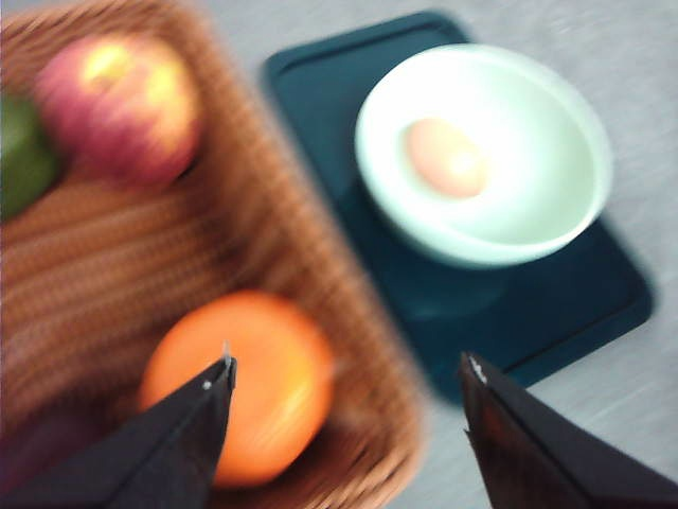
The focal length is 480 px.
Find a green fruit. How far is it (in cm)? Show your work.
Location: (29, 170)
Endpoints: (29, 101), (29, 205)
Apparent span = 205 - 101 = 104 px
Actual span: about 5.3 cm
Depth = focal length * actual span / apparent span = 480 * 5.3 / 104 = 24.5 cm
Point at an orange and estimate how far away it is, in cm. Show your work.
Location: (281, 402)
Endpoints: (182, 318), (305, 447)
Apparent span = sqrt((305 - 182)^2 + (447 - 318)^2) = 178 px
Actual span: about 7.5 cm
Depth = focal length * actual span / apparent span = 480 * 7.5 / 178 = 20.2 cm
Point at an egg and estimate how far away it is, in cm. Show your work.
Location: (443, 156)
Endpoints: (412, 125), (479, 192)
Apparent span = sqrt((479 - 412)^2 + (192 - 125)^2) = 95 px
Actual span: about 6.3 cm
Depth = focal length * actual span / apparent span = 480 * 6.3 / 95 = 31.8 cm
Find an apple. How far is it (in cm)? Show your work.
Location: (119, 100)
Endpoints: (113, 179), (120, 34)
Apparent span = sqrt((120 - 113)^2 + (179 - 34)^2) = 145 px
Actual span: about 7.3 cm
Depth = focal length * actual span / apparent span = 480 * 7.3 / 145 = 24.2 cm
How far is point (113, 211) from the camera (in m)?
0.28
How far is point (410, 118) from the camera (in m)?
0.31
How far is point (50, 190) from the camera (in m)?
0.27
